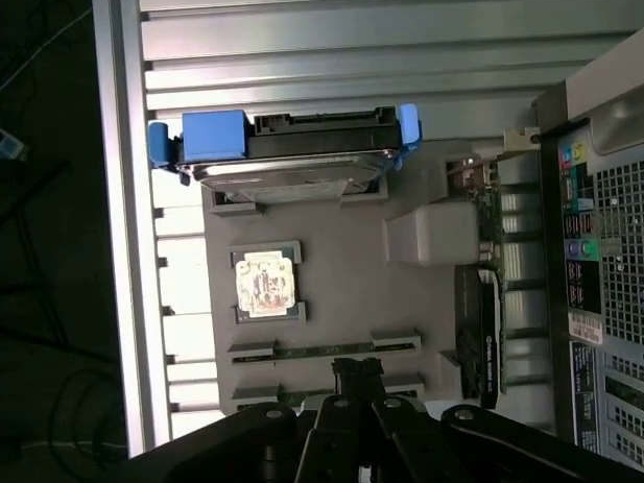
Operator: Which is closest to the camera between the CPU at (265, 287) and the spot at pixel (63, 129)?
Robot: the CPU at (265, 287)
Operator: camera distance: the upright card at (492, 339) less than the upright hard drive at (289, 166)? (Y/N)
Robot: N
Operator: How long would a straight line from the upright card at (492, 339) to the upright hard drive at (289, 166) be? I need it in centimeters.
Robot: around 16.5 cm
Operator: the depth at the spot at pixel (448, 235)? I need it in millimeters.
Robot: around 186 mm
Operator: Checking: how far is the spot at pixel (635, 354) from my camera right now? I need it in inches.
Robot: around 9.8 in
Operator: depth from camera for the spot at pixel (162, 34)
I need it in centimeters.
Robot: around 33.0 cm
